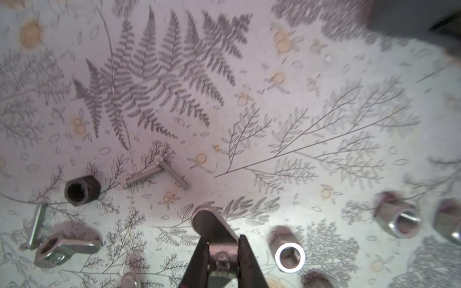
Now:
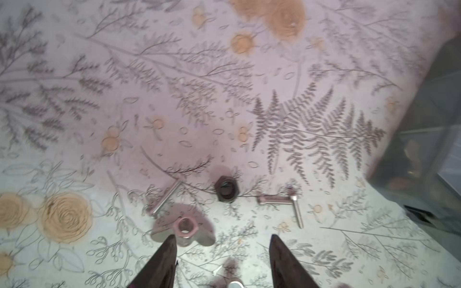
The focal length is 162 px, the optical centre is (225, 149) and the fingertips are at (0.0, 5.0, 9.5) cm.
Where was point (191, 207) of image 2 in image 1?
[68, 222]
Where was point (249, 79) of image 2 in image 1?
[56, 67]
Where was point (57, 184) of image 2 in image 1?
out of view
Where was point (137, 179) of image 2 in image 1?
[11, 220]
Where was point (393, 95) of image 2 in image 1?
out of view
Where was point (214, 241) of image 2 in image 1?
[102, 244]
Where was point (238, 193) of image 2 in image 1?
[99, 188]
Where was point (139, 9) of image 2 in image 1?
out of view
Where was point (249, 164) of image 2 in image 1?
[101, 152]
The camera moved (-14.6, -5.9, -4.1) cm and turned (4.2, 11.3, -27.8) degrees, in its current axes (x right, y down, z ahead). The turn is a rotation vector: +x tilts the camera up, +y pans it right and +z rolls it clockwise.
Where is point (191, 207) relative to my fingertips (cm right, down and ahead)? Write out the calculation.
Match in image 1: (68, 222)
Lens distortion: small
Without the rotation = (68, 222) rotated by (-4.2, -11.3, 27.8) degrees = (-41, 142)
Shift in x = -41 - 191 = -232 px
Pixels from centre = -41 - 225 = -266 px
Depth = (focal length * move right - pixels from centre * move ahead) / shift = (162 * (-14.6) - (-266) * (-4.1)) / (-232) = (-2365.2 - 1090.6) / (-232) = -3455.8 / (-232) = 14.9 cm
Right of the camera: about -3.1 cm
Down from the camera: about 5.0 cm
Offset = (right, down, depth) - fingertips = (-3.1, 5.0, 14.9) - (0.0, 5.0, 9.5) = (-3.1, 0.0, 5.4) cm
Between the fingers? no
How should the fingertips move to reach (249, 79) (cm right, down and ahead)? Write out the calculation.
Match in image 1: (56, 67)
Lens distortion: small
Without the rotation = (56, 67) rotated by (-4.2, -11.3, 27.8) degrees = (59, -23)
Shift in x = 59 - 249 = -190 px
Pixels from centre = 59 - 225 = -166 px
Depth = (focal length * move right - pixels from centre * move ahead) / shift = (162 * (-14.6) - (-166) * (-4.1)) / (-190) = (-2365.2 - 680.6) / (-190) = -3045.8 / (-190) = 16.0 cm
Right of the camera: about 2.4 cm
Down from the camera: about -6.5 cm
Offset = (right, down, depth) - fingertips = (2.4, -6.5, 16.0) - (0.0, 5.0, 9.5) = (2.4, -11.5, 6.5) cm
Between the fingers? no
